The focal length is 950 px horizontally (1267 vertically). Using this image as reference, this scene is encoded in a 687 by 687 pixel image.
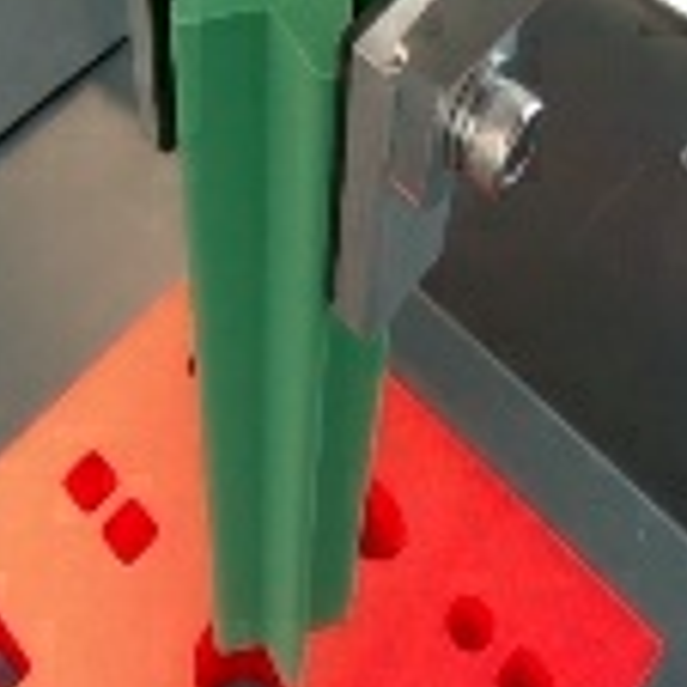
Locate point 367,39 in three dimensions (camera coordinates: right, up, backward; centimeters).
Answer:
(0.3, 2.7, -11.3)

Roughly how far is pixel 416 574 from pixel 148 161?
265mm

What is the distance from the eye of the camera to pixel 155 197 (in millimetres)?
531

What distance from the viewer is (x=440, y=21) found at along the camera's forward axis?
0.364 feet

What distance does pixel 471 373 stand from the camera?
48.7 cm

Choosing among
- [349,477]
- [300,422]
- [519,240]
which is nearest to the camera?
[300,422]

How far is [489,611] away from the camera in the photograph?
0.373m

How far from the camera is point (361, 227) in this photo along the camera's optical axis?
12.7cm

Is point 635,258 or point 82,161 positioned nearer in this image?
point 635,258

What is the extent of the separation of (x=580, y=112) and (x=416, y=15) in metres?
0.329

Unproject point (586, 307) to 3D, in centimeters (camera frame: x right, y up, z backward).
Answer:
(11.0, 1.2, -45.1)

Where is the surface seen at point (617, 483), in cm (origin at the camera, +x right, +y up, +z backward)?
(12.7, -5.0, -46.3)

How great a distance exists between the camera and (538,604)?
14.76 inches

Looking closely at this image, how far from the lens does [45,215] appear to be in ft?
1.707

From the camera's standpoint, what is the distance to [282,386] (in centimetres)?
16.4

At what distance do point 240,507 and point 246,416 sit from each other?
22 mm

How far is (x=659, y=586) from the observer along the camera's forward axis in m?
0.439

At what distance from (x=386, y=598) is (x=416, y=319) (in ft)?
0.514

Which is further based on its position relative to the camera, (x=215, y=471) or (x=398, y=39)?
(x=215, y=471)

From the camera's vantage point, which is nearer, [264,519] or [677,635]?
[264,519]

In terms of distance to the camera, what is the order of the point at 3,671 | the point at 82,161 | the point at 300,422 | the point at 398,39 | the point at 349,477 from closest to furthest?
1. the point at 398,39
2. the point at 300,422
3. the point at 349,477
4. the point at 3,671
5. the point at 82,161

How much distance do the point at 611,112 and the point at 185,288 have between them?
0.193m

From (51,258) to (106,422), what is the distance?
0.136 metres
